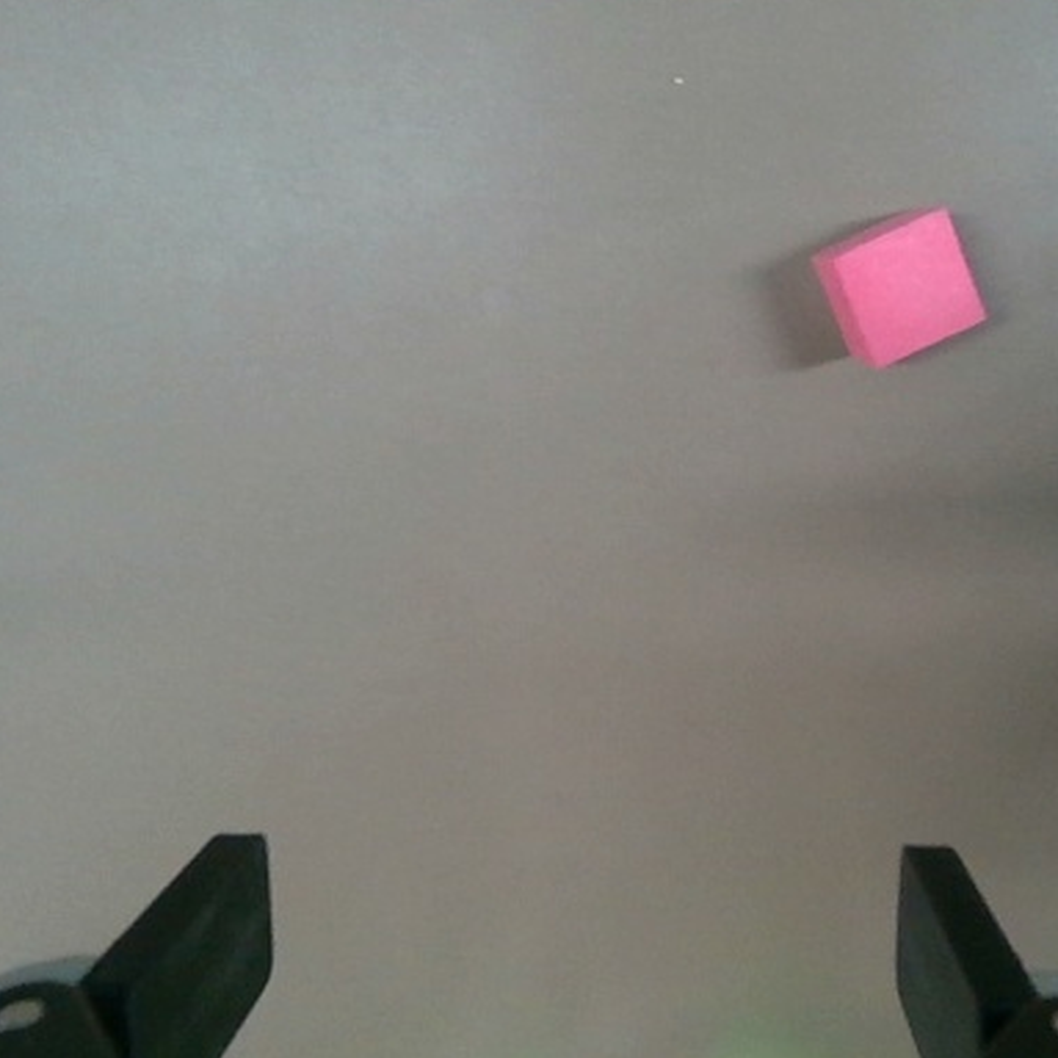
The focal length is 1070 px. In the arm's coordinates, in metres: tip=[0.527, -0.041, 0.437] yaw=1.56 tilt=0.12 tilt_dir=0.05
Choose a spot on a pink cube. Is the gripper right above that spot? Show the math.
Pink cube: at (899, 283)
Going straight down, the gripper lands at: (627, 448)
Gap right in the picture ~ 0.135 m
Gap up in the picture ~ 0.089 m
Picture right, in the arm's axes = (cos(yaw), sin(yaw)) = (cos(1.56), sin(1.56)) = (0.011, 1.000)
Picture up, in the arm's axes = (-sin(yaw), cos(yaw)) = (-1.000, 0.011)
Move = gap right * picture right + gap up * picture up = 0.135 * (0.011, 1.000) + 0.089 * (-1.000, 0.011) = (-0.088, 0.136) m
Target = tip + move = (0.527, -0.041) + (-0.088, 0.136) = (0.439, 0.095) m
Length of the move = sqrt((-0.088)**2 + 0.136**2) = 0.162 m
Lined up (within 0.02 m)? 0.162 >= 0.02, so no
